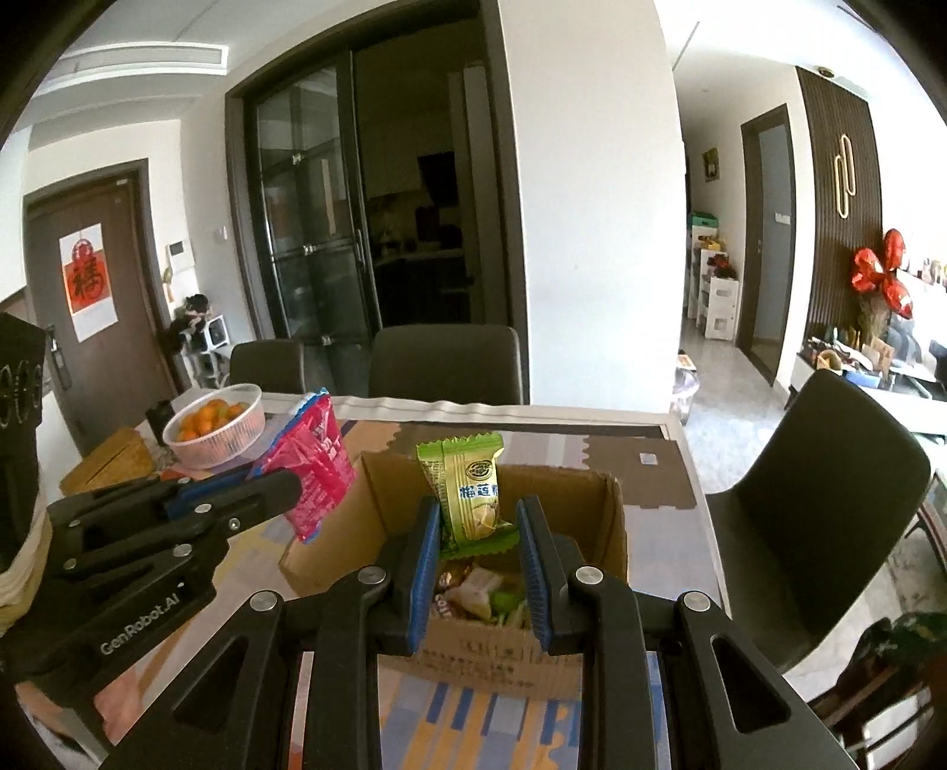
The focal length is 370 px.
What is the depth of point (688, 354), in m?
2.667
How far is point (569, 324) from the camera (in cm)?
132.3
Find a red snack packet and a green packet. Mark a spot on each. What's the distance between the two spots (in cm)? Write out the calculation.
Red snack packet: at (307, 448), depth: about 15.2 cm
Green packet: at (458, 466), depth: about 12.0 cm
Difference across the image: about 7.1 cm
Depth difference = 15.2 - 12.0 = 3.2 cm
Straight-line distance = sqrt(difference across the image^2 + depth difference^2) = sqrt(7.1^2 + 3.2^2) = 7.8 cm
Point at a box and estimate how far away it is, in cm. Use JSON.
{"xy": [468, 653], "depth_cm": 19.5}
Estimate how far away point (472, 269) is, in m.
1.585
